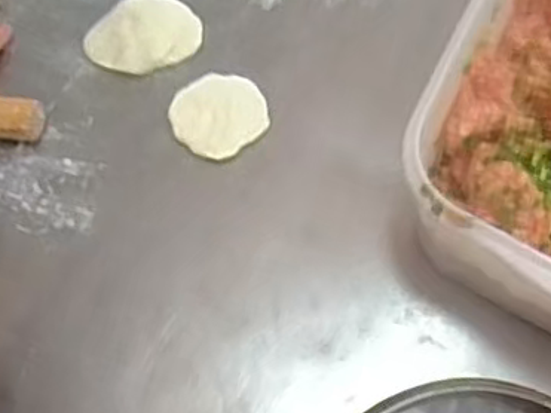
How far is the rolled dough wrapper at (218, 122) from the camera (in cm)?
55.1
